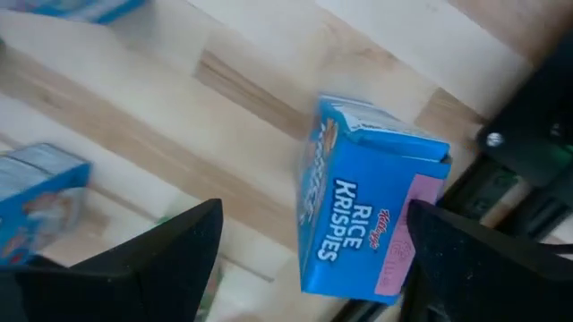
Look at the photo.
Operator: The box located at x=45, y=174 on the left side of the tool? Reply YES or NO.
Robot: YES
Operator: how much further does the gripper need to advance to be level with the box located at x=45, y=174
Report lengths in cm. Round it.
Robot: 9 cm
